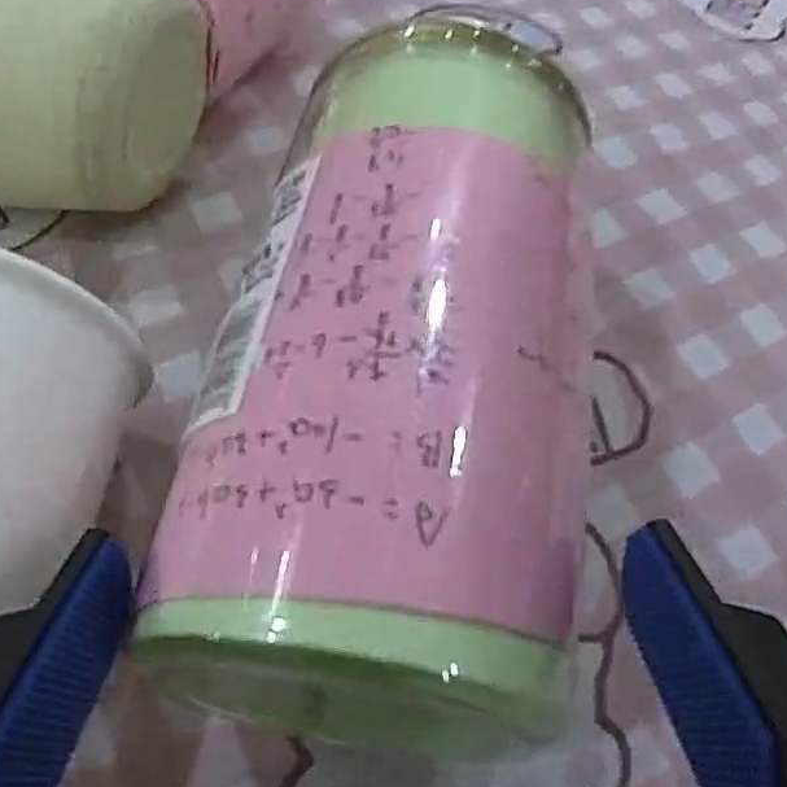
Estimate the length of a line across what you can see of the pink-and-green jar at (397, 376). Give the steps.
True span ~ 5.8 cm
Edge pixels: (210, 362), (586, 391)
Apparent span = sqrt((586 - 210)**2 + (391 - 362)**2) = 377 px
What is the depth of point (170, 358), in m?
0.187
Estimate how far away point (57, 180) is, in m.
0.179
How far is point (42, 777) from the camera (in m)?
0.076
